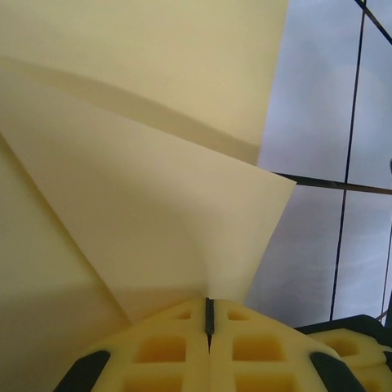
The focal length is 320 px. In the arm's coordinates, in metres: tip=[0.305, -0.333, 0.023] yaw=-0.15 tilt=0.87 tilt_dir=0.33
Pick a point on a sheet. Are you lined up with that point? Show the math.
Sheet: pixel (150, 212)
Where the gripper would land, going straight down: (181, 302)
Offset right in the picture ≈ -0.016 m
Offset up in the picture ≈ 0.031 m
Picture right, in the arm's axes = (cos(yaw), sin(yaw)) = (cos(-0.15), sin(-0.15)) = (0.989, -0.149)
Picture up, in the arm's axes = (-sin(yaw), cos(yaw)) = (0.149, 0.989)
Move = offset right × picture right + offset up × picture up = -0.016 × (0.989, -0.149) + 0.031 × (0.149, 0.989) = (-0.011, 0.033) m
Goal = tip + move = (0.305, -0.333) + (-0.011, 0.033) = (0.294, -0.300) m
Length of the move = √((-0.011)² + 0.033²) = 0.035 m
Lined up (within 0.02 m)? 0.035 ≥ 0.02, so no
